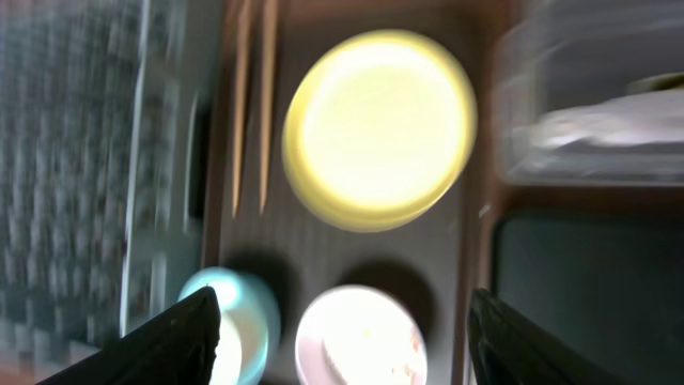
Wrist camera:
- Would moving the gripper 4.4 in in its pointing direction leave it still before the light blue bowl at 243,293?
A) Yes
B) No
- A
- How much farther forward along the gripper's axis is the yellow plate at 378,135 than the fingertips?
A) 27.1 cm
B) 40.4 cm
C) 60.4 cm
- A
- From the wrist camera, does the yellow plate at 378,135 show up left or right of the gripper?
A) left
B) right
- B
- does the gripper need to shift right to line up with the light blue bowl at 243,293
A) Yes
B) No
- B
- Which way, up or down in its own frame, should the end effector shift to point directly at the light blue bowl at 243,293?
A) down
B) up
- A
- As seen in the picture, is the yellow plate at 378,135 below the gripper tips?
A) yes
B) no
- B
